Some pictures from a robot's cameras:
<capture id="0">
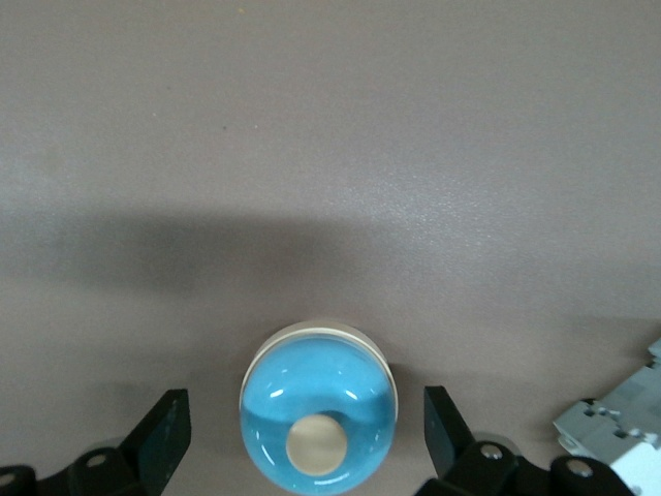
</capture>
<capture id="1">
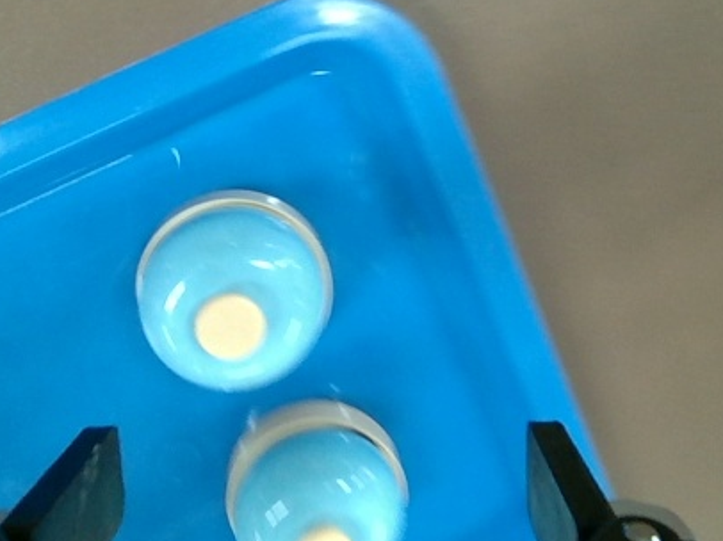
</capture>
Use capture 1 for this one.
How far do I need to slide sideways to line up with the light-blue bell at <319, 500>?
5 millimetres to the left
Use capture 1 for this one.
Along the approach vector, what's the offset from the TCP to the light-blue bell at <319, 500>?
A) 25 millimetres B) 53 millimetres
B
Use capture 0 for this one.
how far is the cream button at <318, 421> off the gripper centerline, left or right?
6 millimetres to the right
